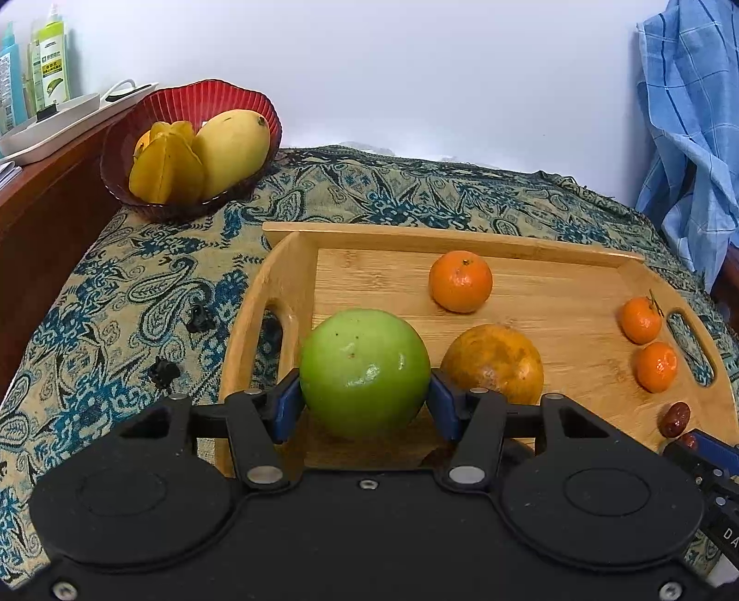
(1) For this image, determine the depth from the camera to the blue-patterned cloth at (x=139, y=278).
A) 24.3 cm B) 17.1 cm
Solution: A
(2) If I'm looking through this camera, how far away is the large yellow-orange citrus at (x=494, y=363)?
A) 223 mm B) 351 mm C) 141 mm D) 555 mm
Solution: C
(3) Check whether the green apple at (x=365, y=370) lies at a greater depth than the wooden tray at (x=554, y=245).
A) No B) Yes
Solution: A
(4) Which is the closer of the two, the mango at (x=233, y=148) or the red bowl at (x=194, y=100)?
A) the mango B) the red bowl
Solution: A
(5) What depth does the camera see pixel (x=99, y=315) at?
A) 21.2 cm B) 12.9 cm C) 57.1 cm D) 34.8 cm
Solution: A
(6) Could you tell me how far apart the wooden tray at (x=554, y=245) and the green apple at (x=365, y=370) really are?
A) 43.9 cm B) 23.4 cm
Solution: B
